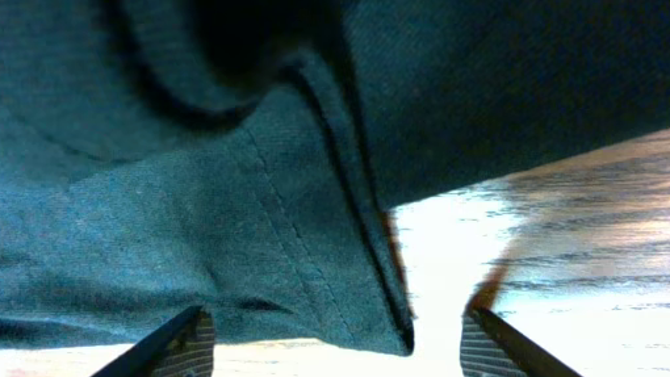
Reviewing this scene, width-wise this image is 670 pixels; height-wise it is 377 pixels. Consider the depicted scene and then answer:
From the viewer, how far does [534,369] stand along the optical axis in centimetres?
6.5

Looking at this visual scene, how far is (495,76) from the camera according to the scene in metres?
0.06

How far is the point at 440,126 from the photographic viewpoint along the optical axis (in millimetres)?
71

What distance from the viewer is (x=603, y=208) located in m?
0.07

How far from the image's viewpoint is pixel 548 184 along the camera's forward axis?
0.237ft

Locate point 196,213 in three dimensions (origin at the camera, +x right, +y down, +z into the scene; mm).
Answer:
(-31, 6, 97)

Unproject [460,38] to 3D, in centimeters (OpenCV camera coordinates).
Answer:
(1.9, -2.2, 6.2)

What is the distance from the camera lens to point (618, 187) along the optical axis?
0.07 meters

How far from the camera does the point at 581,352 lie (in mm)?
97

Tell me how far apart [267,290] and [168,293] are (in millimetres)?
34

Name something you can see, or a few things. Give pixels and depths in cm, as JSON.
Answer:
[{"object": "stitched hem", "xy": [301, 229], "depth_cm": 9.0}]

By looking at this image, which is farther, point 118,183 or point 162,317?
point 162,317

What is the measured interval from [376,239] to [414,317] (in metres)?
0.03

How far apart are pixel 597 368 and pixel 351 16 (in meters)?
0.10

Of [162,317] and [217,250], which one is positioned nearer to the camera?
[217,250]

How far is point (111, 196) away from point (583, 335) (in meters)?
0.11

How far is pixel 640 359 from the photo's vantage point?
0.304 ft

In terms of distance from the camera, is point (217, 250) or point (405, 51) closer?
point (405, 51)
